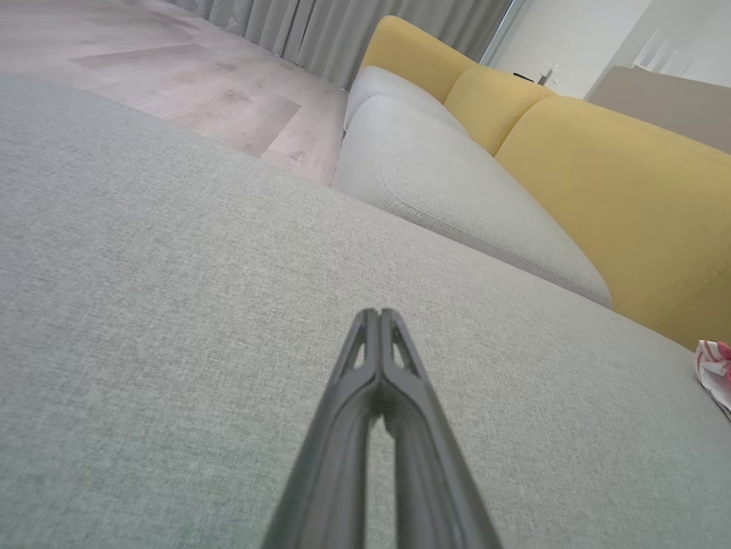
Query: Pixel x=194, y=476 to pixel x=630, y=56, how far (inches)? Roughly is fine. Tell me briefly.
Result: The vector from pixel x=194, y=476 to pixel x=630, y=56 has a length of 85 inches.
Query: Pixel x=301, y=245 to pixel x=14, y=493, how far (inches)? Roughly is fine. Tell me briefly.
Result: The vector from pixel x=301, y=245 to pixel x=14, y=493 has a length of 7 inches.
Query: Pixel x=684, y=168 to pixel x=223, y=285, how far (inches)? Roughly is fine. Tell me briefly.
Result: The vector from pixel x=684, y=168 to pixel x=223, y=285 has a length of 38 inches.
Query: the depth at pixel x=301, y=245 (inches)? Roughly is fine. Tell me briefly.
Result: The camera sees pixel x=301, y=245 at a depth of 10 inches.
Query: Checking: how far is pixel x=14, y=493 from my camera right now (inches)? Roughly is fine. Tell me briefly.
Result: From where the picture was taken, pixel x=14, y=493 is about 4 inches away.
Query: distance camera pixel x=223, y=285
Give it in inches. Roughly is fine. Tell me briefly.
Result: From the viewpoint of this photo, pixel x=223, y=285 is 8 inches away.
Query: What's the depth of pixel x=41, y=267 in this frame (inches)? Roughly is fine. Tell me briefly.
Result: Pixel x=41, y=267 sits 6 inches from the camera.
